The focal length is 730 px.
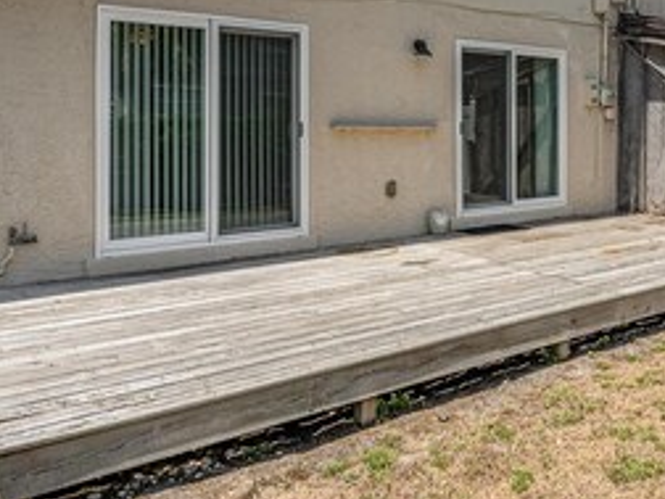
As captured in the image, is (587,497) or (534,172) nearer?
(587,497)

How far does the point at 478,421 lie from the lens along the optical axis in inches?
163

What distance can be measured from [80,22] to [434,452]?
4.03 meters

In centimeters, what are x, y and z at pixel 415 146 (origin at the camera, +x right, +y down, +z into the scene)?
(87, -106, 734)

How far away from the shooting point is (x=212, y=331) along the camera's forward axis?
458 centimetres

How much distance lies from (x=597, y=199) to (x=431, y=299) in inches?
185

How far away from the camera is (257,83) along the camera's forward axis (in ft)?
21.0

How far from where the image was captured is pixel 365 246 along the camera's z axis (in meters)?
7.04

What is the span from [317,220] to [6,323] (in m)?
2.75

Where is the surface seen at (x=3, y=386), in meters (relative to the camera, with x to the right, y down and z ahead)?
(-1.46, 0.59, 3.86)

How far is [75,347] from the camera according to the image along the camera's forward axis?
14.5ft

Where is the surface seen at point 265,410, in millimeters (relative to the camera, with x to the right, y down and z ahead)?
(-286, 750, 3852)

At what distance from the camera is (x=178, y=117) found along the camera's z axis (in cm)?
611

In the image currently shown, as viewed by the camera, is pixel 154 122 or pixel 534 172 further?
pixel 534 172

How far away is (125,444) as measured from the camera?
11.6 ft

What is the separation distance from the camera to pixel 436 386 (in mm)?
4707

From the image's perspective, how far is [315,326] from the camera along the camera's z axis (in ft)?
15.2

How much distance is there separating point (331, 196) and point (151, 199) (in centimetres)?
160

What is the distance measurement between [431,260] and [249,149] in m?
1.83

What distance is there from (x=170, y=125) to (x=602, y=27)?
5.61m

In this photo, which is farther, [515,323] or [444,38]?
[444,38]

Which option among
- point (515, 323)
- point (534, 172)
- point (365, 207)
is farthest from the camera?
point (534, 172)

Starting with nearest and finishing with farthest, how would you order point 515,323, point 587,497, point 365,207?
point 587,497, point 515,323, point 365,207
